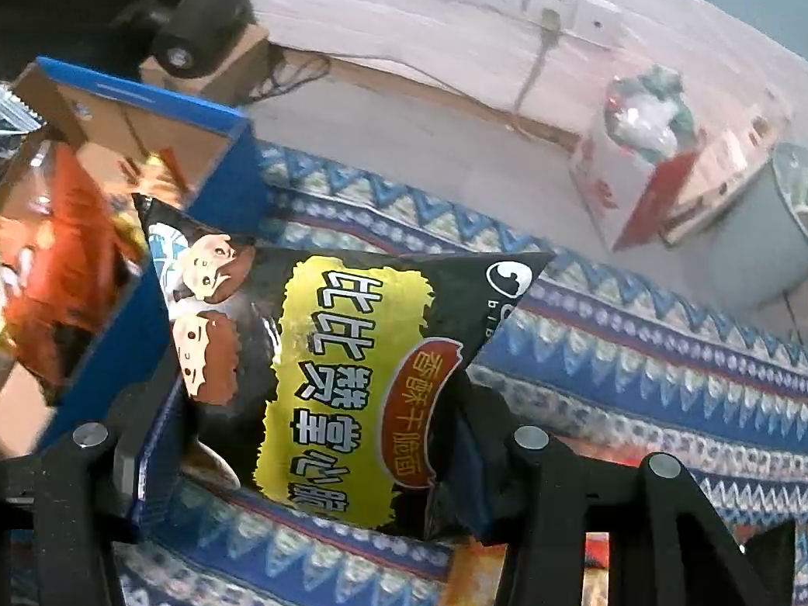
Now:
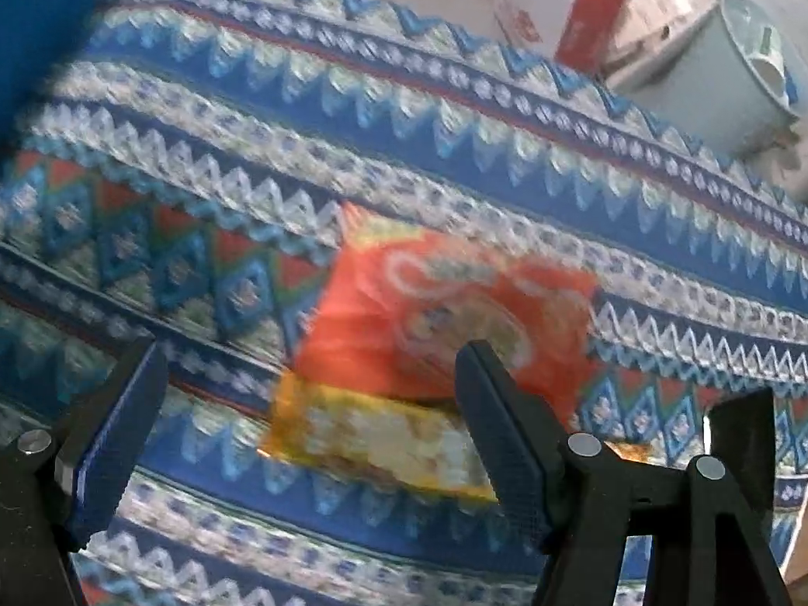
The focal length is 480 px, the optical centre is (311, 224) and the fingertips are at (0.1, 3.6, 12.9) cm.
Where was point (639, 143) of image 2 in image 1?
[710, 347]
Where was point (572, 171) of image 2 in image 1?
[660, 377]
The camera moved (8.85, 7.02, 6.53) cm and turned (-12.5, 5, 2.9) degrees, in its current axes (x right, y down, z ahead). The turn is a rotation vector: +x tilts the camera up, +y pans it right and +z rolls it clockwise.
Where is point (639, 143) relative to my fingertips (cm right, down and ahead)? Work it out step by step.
Same point in image 1: (710, 347)
Lens distortion: too large to triangulate
Estimated depth ≈ 25.3 cm
Right of the camera ≈ 21.2 cm
Down from the camera ≈ -5.2 cm
Offset = (right, down, depth) − fingertips = (21.2, -5.2, 25.3) − (0.1, 3.6, 12.9) = (21.1, -8.8, 12.4) cm
Between the fingers? no
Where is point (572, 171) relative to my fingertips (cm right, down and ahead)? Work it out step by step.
Same point in image 1: (660, 377)
Lens distortion: too large to triangulate
Estimated depth ≈ 26.0 cm
Right of the camera ≈ 15.9 cm
Down from the camera ≈ -3.2 cm
Offset = (right, down, depth) − fingertips = (15.9, -3.2, 26.0) − (0.1, 3.6, 12.9) = (15.8, -6.8, 13.1) cm
Between the fingers? no
